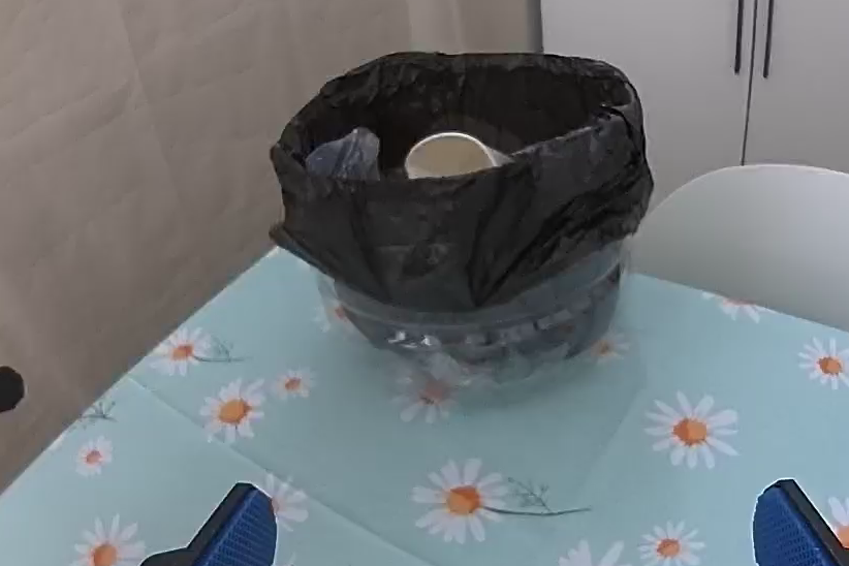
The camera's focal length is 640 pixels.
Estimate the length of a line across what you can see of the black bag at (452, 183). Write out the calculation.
True size ≈ 21.0 cm
Edge pixels: (279, 183), (652, 183)
Size in pixels = 652 - 279 = 373 px
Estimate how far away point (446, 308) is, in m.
0.361
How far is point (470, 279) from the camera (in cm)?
34.2
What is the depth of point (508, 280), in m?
0.340
